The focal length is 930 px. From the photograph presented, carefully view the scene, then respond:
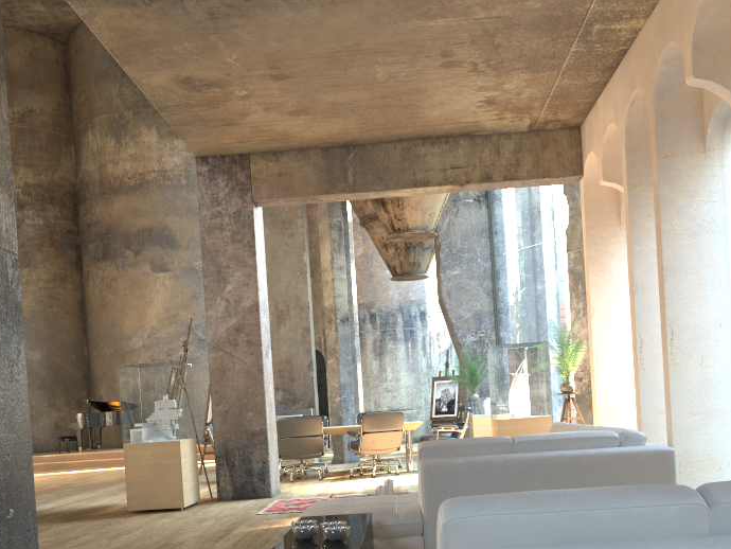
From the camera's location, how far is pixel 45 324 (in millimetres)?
24926

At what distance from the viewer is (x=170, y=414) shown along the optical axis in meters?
25.0

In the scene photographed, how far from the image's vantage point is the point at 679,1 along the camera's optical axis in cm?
697

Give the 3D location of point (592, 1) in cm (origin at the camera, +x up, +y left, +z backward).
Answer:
(200, -170, -740)

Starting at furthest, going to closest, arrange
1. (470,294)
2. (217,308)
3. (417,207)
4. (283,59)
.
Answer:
(470,294) > (417,207) > (217,308) > (283,59)

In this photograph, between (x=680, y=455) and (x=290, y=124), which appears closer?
(x=680, y=455)

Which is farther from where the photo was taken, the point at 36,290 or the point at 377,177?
the point at 36,290

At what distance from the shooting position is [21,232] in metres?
25.0

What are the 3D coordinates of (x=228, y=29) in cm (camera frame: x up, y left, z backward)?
(182, 104, -743)

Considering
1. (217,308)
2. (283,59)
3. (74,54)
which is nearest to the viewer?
(283,59)

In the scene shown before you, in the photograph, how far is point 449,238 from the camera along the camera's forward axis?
17.0m

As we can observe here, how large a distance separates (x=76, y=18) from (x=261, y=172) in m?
17.1

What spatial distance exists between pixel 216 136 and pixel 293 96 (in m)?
1.36

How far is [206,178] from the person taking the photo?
10700mm

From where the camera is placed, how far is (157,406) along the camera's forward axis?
987 inches

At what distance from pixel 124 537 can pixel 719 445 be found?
4828 millimetres

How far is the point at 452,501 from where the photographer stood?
183cm

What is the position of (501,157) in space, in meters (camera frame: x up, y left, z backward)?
(1.26, -1.49, -10.59)

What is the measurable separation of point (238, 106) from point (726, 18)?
14.5 feet

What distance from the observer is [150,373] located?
4424cm

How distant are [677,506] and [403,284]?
2230 cm

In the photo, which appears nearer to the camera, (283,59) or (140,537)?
(140,537)

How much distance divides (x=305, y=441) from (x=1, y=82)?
29.4 feet
